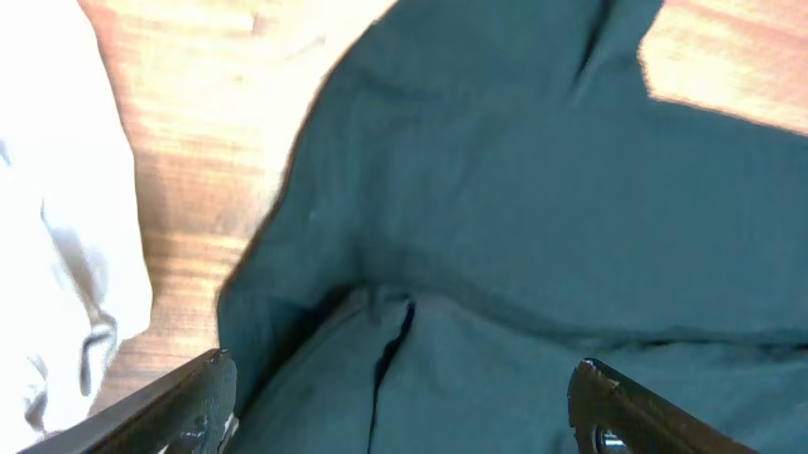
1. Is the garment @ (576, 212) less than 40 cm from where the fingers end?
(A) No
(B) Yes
B
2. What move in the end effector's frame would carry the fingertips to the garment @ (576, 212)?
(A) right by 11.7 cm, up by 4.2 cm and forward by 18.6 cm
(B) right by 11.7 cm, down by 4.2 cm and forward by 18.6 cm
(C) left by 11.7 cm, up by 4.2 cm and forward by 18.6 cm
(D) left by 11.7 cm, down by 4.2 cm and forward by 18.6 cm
B
